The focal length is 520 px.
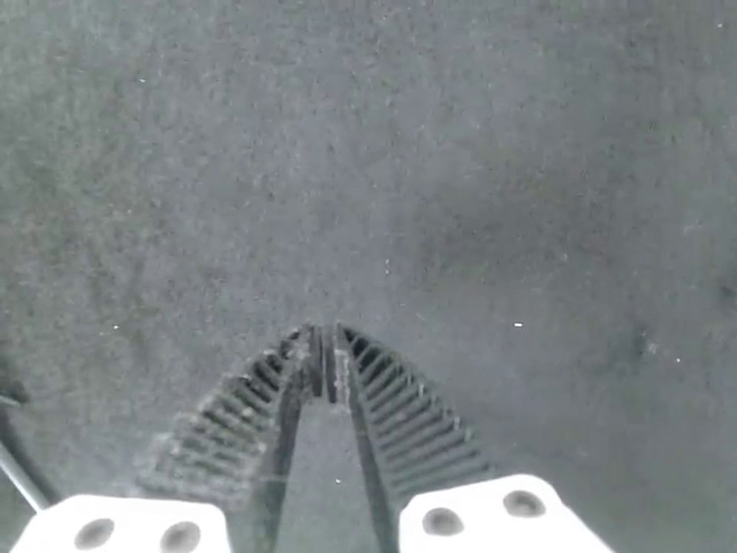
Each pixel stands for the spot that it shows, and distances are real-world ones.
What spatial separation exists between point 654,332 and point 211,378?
16.1 centimetres

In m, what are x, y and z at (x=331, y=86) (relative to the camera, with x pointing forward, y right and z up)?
(0.177, -0.011, 0.061)

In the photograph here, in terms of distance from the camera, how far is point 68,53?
0.558 ft

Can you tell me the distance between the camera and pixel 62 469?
0.593ft

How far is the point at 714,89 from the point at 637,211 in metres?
0.051

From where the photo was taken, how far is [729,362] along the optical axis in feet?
0.644

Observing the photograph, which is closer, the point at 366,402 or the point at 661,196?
the point at 366,402

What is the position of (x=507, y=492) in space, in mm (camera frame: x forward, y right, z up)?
(78, 21, -33)

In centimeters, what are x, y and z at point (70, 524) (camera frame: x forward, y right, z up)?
(7.2, -4.0, -3.5)

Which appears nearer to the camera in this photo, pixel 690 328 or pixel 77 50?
pixel 77 50

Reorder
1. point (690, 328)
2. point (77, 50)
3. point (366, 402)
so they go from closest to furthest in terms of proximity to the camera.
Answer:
1. point (366, 402)
2. point (77, 50)
3. point (690, 328)

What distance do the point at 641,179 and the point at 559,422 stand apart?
93mm

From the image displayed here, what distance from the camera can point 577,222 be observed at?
0.615 ft

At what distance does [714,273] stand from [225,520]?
0.193 metres

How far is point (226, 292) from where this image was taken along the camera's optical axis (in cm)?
18.0

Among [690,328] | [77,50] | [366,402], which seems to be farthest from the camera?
[690,328]

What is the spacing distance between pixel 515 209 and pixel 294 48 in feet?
0.307

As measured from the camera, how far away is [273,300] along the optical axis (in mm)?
182

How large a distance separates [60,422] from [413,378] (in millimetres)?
138

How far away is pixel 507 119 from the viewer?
0.599 feet

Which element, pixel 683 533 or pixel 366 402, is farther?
pixel 683 533

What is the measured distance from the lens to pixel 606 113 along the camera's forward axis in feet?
0.606

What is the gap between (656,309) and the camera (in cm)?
19.2
